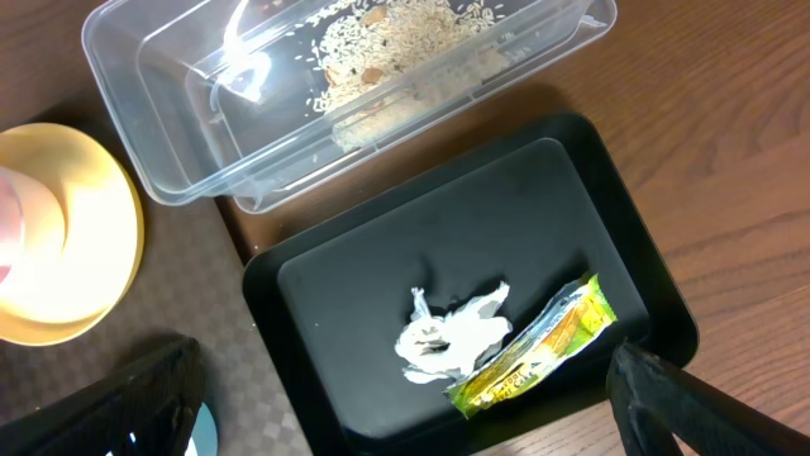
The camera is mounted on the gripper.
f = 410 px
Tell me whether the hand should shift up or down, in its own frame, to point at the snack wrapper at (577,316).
Down
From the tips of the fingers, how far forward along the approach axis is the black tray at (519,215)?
~21 cm
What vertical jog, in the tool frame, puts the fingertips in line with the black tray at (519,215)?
Down: 5 cm
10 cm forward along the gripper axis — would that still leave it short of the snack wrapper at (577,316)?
Yes
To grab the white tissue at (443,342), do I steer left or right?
Right
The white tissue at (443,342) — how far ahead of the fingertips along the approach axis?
~17 cm
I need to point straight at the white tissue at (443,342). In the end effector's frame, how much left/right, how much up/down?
Right: 3 cm and down: 13 cm
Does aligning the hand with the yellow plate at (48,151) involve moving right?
No
